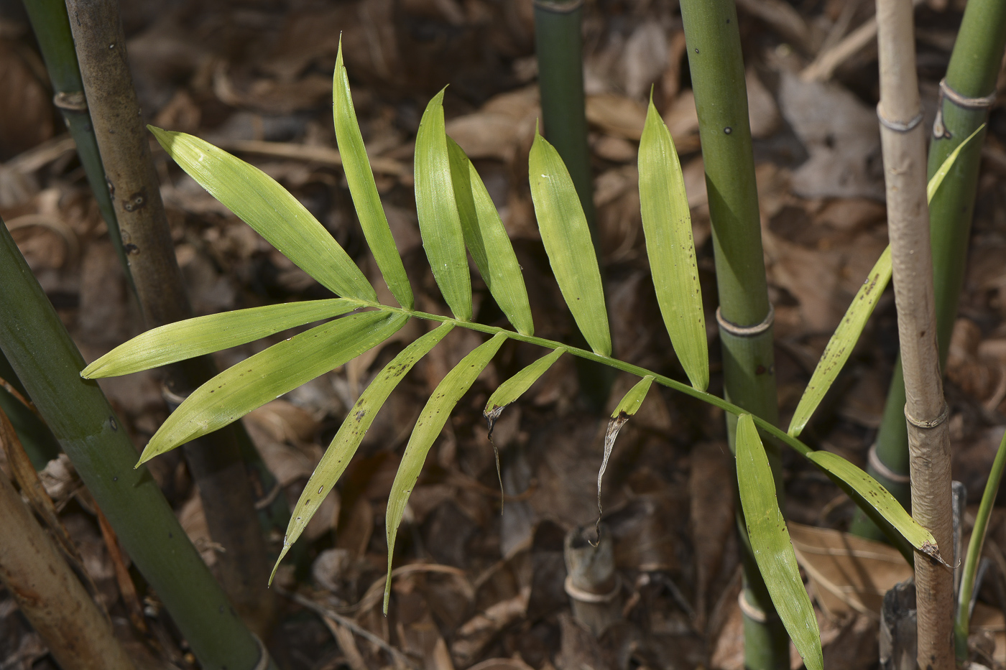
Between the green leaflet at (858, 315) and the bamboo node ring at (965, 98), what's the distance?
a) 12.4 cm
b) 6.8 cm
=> a) 12.4 cm
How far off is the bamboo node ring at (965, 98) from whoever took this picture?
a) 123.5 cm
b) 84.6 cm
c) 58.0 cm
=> c) 58.0 cm
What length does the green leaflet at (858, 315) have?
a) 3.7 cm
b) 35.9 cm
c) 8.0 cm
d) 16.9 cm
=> d) 16.9 cm
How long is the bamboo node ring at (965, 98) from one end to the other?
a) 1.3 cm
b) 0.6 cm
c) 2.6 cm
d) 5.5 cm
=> c) 2.6 cm
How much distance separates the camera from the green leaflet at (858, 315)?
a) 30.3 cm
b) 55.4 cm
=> b) 55.4 cm
